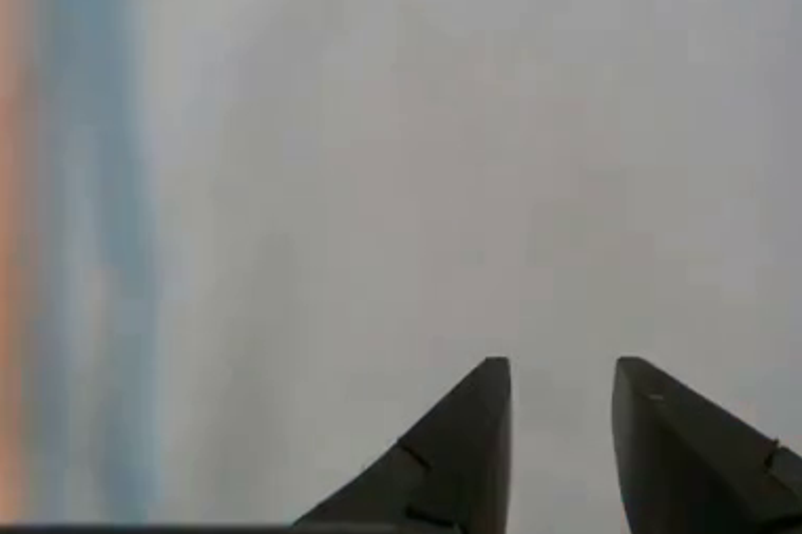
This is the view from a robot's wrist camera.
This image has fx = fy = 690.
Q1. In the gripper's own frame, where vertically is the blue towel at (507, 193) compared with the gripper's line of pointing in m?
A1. From the hand camera's perspective, the blue towel at (507, 193) is offset from the gripper centerline by 0.021 m up.

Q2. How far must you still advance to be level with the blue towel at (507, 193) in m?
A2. The blue towel at (507, 193) lies ahead of the gripper tips, along the gripper axis, by 0.057 m.

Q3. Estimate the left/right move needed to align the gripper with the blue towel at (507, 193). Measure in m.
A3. The sideways correction needed to align the end effector with the blue towel at (507, 193) is 0.007 m left.

